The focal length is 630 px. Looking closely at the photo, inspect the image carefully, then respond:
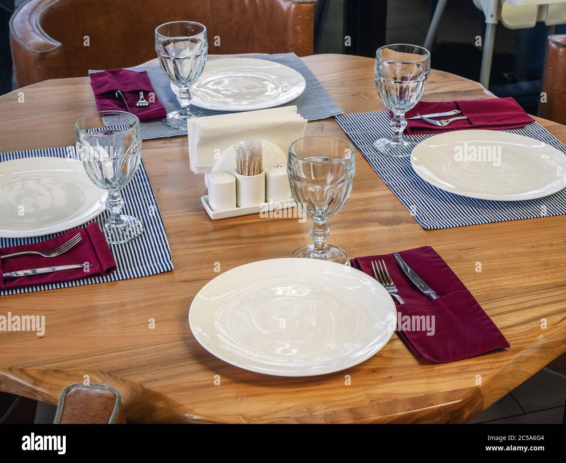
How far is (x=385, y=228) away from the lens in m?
0.97

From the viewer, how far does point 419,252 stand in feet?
2.93

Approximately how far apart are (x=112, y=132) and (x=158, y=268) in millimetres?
283

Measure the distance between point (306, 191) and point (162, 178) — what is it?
0.36 m

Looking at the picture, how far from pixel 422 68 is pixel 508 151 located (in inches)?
8.8

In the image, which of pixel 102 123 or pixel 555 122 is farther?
pixel 555 122

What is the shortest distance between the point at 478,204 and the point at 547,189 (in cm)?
12

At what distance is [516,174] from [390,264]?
37 cm

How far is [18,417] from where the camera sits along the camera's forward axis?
135 cm

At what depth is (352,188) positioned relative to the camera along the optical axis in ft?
3.55

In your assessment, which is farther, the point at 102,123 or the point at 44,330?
the point at 102,123

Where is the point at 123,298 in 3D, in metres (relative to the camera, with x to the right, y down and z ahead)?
(-0.21, 0.09, 0.82)

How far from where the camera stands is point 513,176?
1.09 m

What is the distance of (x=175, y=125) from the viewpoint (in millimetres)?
1276

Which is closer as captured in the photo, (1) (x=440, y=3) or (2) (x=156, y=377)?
(2) (x=156, y=377)

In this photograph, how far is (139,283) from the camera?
853 millimetres

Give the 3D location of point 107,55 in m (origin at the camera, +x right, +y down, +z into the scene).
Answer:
(-0.54, -0.55, 1.93)

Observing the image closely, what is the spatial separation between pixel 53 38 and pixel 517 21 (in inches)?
68.9

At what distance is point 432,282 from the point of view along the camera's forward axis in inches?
33.1

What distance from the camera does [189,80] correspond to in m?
1.28

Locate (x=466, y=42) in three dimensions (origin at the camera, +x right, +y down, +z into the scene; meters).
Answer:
(0.96, -0.99, 3.29)
